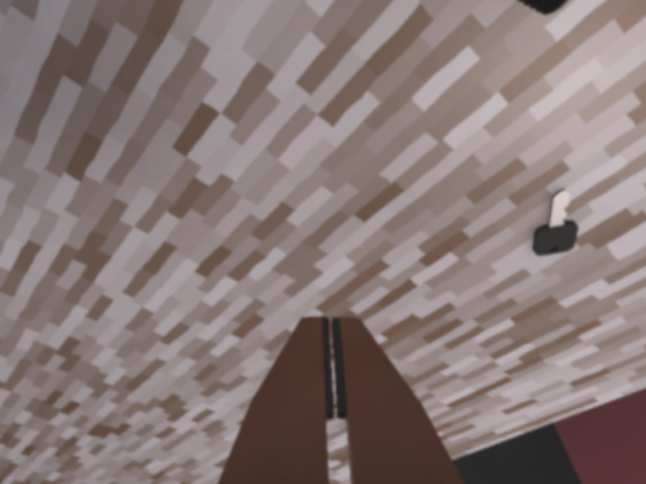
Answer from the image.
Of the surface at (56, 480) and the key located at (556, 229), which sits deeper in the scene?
The surface at (56, 480).
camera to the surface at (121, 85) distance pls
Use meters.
0.162 m.
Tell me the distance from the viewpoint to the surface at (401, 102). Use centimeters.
17.5 cm.
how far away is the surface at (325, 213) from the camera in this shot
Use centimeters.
21.0 cm.
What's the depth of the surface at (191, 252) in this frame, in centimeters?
22.3 cm.
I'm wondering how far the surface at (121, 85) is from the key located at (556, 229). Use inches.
8.4 in.
